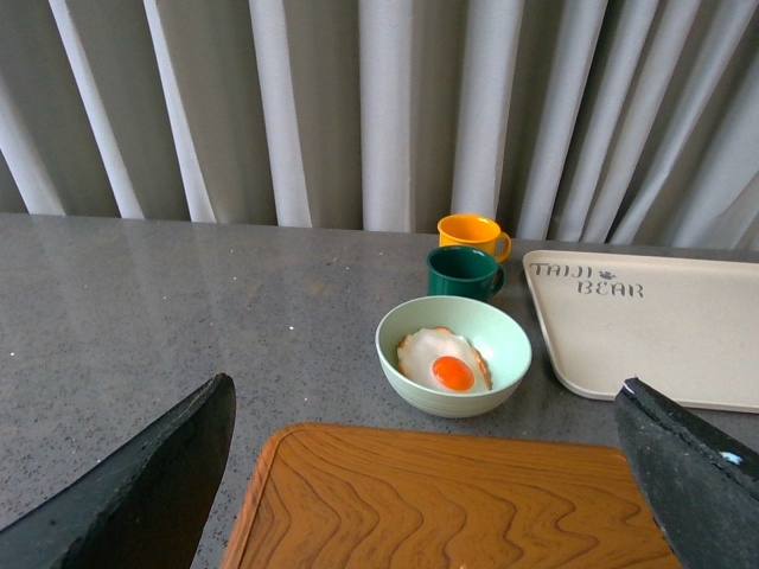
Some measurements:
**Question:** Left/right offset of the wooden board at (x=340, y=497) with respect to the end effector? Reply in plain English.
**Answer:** 3.4 cm to the left, approximately.

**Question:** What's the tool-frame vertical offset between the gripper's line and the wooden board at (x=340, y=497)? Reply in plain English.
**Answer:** The wooden board at (x=340, y=497) is 20.9 cm down.

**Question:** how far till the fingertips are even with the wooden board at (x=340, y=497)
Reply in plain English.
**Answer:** About 12.8 cm, forward only.

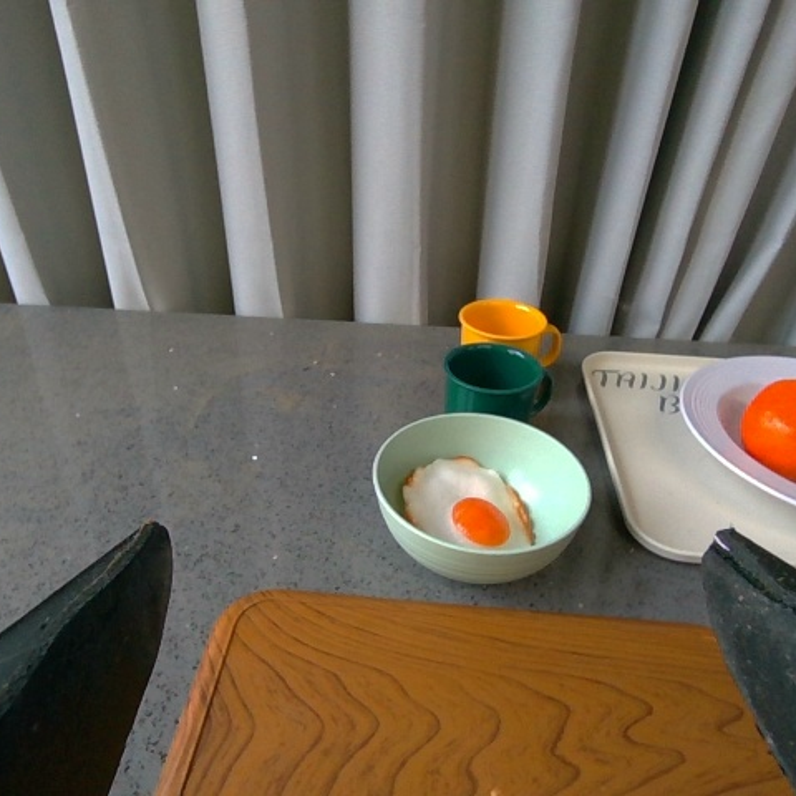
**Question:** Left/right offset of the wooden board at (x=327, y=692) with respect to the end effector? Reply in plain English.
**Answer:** 3.0 cm to the left, approximately.

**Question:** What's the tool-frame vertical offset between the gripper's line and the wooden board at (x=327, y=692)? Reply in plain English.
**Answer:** The wooden board at (x=327, y=692) is 20.9 cm down.

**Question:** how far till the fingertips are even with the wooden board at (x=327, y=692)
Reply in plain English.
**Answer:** About 12.9 cm, forward only.

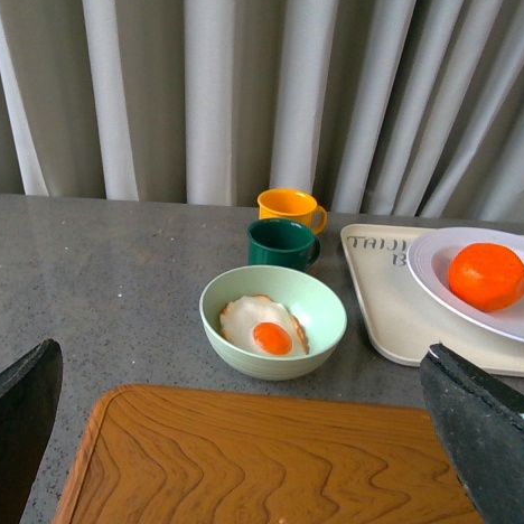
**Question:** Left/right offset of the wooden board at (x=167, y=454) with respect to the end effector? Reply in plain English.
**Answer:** 3.0 cm to the left, approximately.

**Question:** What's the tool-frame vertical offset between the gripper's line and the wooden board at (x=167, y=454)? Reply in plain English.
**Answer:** The wooden board at (x=167, y=454) is 20.9 cm down.

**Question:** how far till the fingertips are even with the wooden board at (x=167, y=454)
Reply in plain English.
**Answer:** About 13.0 cm, forward only.

